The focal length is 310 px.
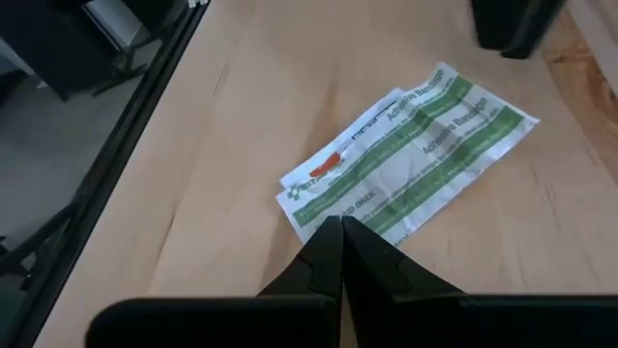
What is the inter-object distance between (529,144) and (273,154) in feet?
0.298

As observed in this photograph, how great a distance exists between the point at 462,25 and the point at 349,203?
3.68 inches

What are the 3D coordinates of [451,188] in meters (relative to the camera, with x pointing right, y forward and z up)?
(0.043, 0.098, -0.005)

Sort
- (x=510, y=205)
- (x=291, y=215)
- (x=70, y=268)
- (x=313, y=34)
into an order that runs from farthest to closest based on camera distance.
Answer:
1. (x=313, y=34)
2. (x=70, y=268)
3. (x=291, y=215)
4. (x=510, y=205)

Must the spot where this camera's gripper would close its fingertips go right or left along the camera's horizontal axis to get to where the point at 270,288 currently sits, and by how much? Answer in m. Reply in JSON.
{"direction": "left", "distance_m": 0.019}

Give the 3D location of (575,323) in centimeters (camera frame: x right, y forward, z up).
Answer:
(3.0, 3.5, -1.7)

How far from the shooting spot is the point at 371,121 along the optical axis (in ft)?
0.395

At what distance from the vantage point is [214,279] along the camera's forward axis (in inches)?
4.29

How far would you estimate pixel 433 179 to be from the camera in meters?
0.101

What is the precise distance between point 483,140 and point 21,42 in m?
2.211

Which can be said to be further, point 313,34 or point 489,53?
point 313,34

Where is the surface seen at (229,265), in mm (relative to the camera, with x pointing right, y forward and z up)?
(-30, 110, -33)

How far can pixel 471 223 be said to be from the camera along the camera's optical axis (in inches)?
3.60

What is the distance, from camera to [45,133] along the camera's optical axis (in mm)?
1611

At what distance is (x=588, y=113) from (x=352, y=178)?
77 mm

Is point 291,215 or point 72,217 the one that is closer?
point 291,215

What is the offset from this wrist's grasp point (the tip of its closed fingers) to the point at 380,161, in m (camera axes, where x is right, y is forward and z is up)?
(0.013, 0.001, 0.022)

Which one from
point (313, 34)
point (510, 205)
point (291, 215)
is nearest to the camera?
point (510, 205)

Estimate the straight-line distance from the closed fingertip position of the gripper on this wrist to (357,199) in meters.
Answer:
0.011

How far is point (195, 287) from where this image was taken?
0.110 m

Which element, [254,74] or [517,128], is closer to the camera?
[517,128]

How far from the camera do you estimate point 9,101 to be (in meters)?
1.966

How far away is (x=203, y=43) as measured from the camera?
19.8 cm

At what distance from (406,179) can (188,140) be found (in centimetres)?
10.5

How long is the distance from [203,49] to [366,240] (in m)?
0.167

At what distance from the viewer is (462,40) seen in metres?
0.129

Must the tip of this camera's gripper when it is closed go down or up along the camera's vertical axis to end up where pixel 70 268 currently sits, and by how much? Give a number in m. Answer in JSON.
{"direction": "down", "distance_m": 0.023}
